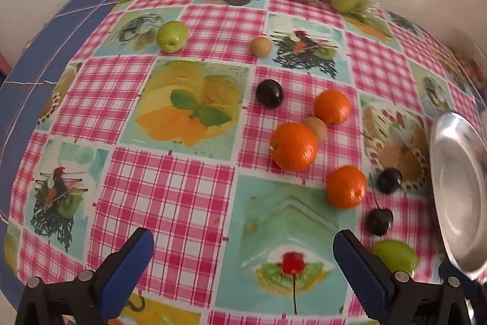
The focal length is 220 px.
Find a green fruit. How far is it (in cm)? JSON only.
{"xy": [399, 257], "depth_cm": 13.5}
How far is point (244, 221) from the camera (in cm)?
16.9
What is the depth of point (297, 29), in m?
0.249
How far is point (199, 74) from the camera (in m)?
0.216
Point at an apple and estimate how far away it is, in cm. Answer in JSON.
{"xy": [172, 34], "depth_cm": 19.9}
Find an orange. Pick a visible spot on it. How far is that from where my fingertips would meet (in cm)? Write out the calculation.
Where the fingertips would meet: at (241, 222), depth ~ 13.1 cm
Orange: at (293, 146), depth ~ 15.8 cm
Forward = object depth - fingertip depth = 15.8 - 13.1 = 2.7 cm
Right of the fingertips ~ 3.9 cm
Down from the fingertips ~ -4.9 cm
Straight-line distance = sqrt(forward**2 + right**2 + down**2) = sqrt(2.7**2 + 3.9**2 + (-4.9)**2) = 6.8 cm
